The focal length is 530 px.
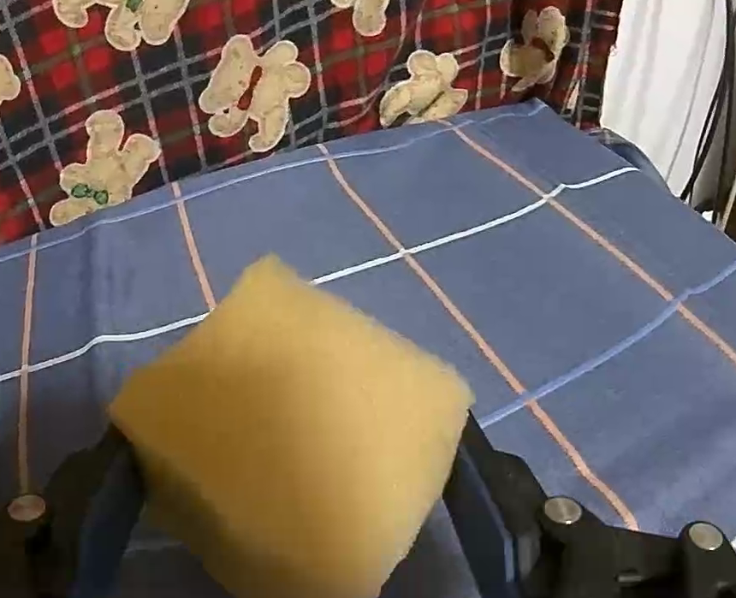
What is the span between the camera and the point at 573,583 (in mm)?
63

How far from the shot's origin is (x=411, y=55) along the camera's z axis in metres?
0.309

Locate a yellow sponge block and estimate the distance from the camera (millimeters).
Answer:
(299, 448), 94 millimeters

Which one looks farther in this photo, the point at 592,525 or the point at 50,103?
the point at 50,103

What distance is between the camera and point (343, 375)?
10.5 centimetres

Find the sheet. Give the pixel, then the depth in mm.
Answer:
[584,295], 219 mm

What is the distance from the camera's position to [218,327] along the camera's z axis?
10.9 cm

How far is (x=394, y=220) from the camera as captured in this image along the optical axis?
10.31 inches

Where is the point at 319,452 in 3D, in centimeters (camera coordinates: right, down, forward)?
(-0.8, 2.8, 9.4)

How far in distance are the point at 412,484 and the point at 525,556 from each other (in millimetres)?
27

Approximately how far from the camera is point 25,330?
205 mm

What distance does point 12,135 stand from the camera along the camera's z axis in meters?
0.226

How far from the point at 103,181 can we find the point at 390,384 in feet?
0.798

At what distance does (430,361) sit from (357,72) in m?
0.242

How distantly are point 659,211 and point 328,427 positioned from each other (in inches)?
9.78

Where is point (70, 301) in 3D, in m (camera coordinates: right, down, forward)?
(-0.139, 0.003, 0.220)

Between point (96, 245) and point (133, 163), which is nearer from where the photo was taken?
point (96, 245)

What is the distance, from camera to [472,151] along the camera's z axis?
1.020ft
